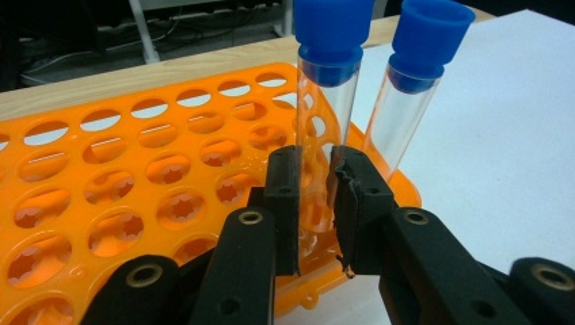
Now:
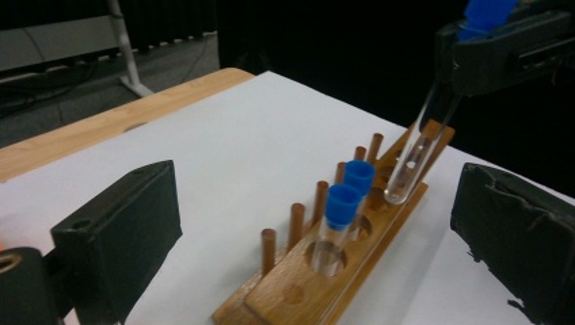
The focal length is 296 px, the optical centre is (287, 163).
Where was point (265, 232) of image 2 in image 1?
out of view
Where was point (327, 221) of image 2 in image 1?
moved
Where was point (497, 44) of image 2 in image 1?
moved
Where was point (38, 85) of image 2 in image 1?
[206, 24]
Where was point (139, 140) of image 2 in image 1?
hidden
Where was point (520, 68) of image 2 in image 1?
moved
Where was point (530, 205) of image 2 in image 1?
on the gripper
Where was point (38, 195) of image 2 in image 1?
hidden
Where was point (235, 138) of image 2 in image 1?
[519, 76]
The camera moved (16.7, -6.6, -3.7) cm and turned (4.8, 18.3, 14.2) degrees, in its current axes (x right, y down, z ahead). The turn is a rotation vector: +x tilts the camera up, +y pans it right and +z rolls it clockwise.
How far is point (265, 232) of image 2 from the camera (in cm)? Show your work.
Same point in image 1: out of view, so can't triangulate
Depth by eye ≈ 18.7 cm
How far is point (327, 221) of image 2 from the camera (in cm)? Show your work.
Same point in image 1: it moved, so can't triangulate
Depth by eye ≈ 14.8 cm
